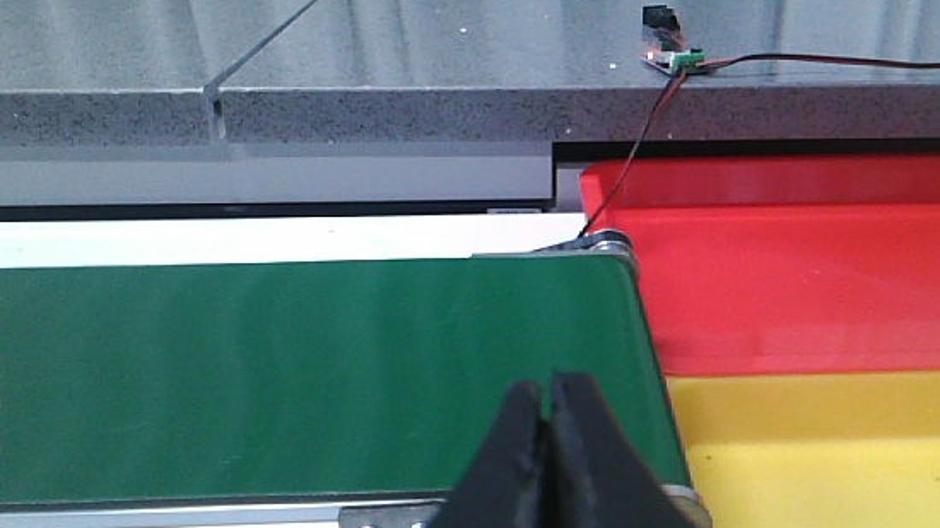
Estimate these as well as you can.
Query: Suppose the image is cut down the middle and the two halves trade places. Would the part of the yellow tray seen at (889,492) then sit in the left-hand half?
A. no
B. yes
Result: B.
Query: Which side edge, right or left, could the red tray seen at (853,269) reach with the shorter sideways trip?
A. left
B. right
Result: B.
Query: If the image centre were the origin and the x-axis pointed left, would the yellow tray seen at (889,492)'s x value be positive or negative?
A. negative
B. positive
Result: A.
